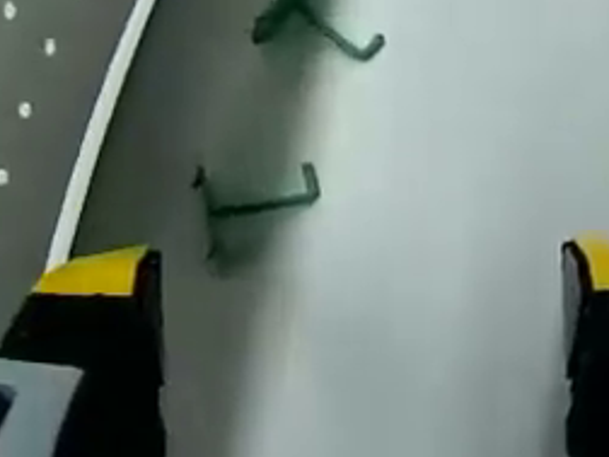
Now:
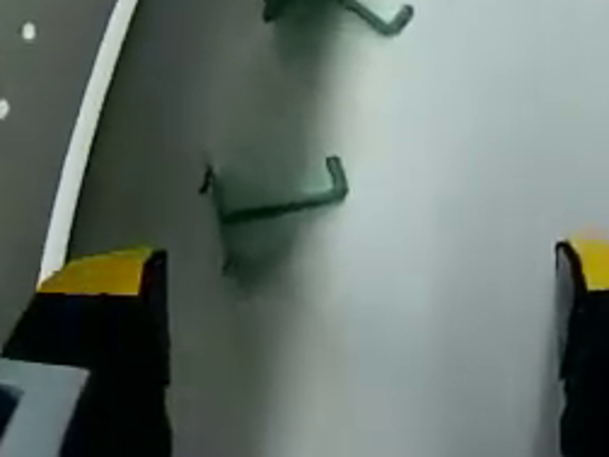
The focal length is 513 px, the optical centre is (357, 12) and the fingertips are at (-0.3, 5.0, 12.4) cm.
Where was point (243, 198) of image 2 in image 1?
[229, 196]
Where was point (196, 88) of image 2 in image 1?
[192, 103]
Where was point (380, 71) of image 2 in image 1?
[355, 91]
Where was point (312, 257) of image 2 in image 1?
[287, 249]
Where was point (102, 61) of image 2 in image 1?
[107, 90]
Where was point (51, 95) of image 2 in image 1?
[64, 109]
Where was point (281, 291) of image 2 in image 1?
[257, 276]
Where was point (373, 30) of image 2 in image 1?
[347, 55]
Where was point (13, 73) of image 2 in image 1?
[32, 84]
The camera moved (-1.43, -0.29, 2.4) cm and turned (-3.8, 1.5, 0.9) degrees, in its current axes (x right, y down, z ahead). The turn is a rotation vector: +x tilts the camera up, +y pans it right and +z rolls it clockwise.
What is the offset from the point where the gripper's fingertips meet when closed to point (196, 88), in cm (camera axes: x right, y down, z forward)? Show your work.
In image 1: (192, 103)
Lens distortion: too large to triangulate
Depth by eye ≈ 17.8 cm
Right of the camera ≈ -5.8 cm
Down from the camera ≈ 2.7 cm
Offset = (right, down, depth) - fingertips = (-5.8, 2.7, 17.8) - (-0.3, 5.0, 12.4) = (-5.5, -2.3, 5.4) cm
Is that point where the fingertips would close? no
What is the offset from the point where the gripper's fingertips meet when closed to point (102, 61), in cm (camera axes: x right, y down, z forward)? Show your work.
In image 1: (107, 90)
Lens distortion: too large to triangulate
Depth by eye ≈ 18.0 cm
Right of the camera ≈ -9.8 cm
Down from the camera ≈ 1.9 cm
Offset = (right, down, depth) - fingertips = (-9.8, 1.9, 18.0) - (-0.3, 5.0, 12.4) = (-9.5, -3.1, 5.6) cm
Is that point where the fingertips would close? no
